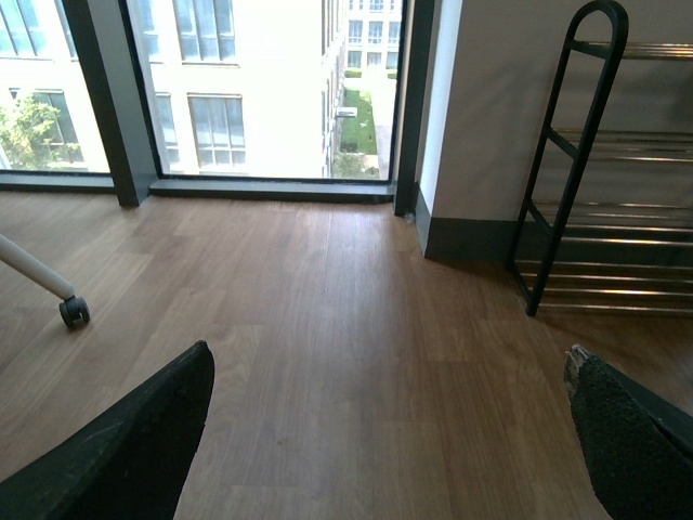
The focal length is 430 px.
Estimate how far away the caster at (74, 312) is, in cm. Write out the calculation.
Physical span: about 5.6 cm
Edge pixels: (68, 299), (80, 324)
Span in pixels = sqrt((80 - 68)^2 + (324 - 299)^2) = 28 px
Depth = focal length * physical span / span in pixels = 430 * 5.6 / 28 = 86.0 cm
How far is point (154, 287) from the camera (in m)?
0.97
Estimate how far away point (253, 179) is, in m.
1.51
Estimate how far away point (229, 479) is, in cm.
58.4
